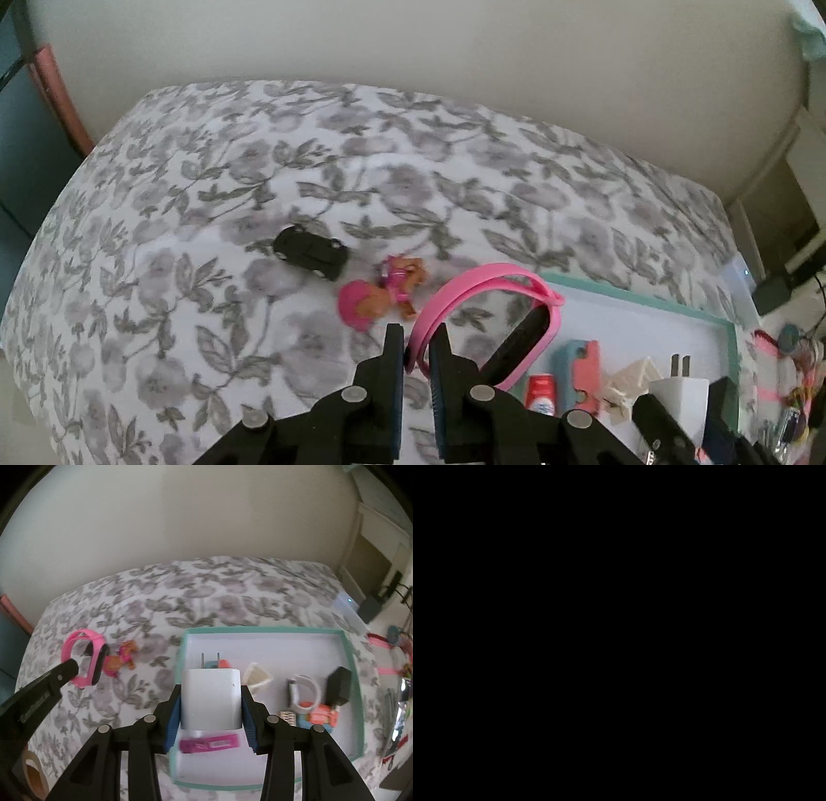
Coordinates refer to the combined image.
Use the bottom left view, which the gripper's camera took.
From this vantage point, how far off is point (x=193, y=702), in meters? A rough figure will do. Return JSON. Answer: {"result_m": 0.10}
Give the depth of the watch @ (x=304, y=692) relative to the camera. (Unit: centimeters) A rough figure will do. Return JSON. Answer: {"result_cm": 21}
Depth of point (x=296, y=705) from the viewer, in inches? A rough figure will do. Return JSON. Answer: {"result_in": 7}
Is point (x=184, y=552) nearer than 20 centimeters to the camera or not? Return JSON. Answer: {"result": false}
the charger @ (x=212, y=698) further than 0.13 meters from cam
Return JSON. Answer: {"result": false}
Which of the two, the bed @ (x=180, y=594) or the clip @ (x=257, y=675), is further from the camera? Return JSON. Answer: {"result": "bed"}
